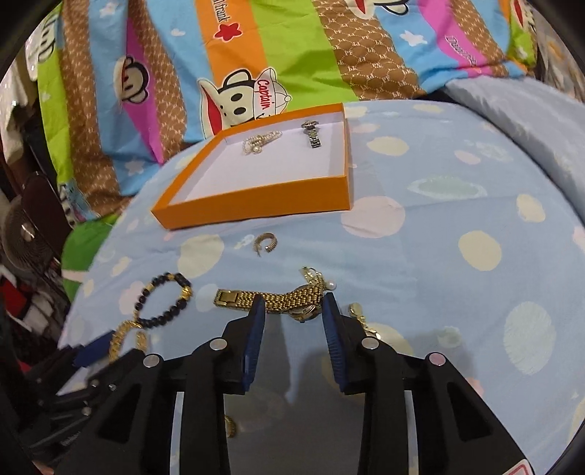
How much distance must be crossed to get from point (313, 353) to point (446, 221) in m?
0.129

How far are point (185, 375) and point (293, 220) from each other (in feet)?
0.464

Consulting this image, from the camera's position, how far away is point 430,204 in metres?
0.153

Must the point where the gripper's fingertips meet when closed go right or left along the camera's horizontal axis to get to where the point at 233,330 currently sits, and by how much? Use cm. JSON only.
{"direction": "left", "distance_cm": 2.6}

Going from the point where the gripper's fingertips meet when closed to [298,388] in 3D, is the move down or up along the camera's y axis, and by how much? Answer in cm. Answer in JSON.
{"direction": "down", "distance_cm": 3.8}

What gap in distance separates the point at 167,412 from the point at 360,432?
8.6 centimetres

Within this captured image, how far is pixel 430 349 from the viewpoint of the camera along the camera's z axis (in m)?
0.093

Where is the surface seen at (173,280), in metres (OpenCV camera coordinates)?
(-0.109, 0.032, 0.184)

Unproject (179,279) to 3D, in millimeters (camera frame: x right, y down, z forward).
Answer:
(-99, 29, 178)

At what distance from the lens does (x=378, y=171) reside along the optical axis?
19.5cm

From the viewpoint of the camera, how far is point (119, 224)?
32.2cm

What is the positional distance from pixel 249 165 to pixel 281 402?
26.3cm

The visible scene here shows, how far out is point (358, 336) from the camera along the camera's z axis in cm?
8.2

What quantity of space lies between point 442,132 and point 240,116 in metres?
0.390

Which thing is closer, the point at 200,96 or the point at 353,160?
the point at 353,160

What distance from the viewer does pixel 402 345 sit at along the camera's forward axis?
10.1 cm

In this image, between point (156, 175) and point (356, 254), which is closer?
point (356, 254)

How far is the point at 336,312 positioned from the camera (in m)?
0.097

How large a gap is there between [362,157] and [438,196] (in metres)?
0.093

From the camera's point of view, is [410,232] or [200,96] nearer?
[410,232]

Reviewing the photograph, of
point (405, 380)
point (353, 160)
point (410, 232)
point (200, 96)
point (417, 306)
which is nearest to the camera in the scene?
point (405, 380)

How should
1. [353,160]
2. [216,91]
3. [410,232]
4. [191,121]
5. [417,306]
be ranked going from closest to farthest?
[417,306], [410,232], [353,160], [216,91], [191,121]

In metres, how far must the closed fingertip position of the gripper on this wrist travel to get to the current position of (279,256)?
0.047

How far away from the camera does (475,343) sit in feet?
0.276

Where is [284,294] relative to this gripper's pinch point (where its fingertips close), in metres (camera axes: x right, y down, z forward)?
(-0.007, -0.006, 0.013)

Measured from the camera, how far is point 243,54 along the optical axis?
14.71 inches

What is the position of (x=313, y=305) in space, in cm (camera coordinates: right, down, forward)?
(1.1, 3.4, 12.8)
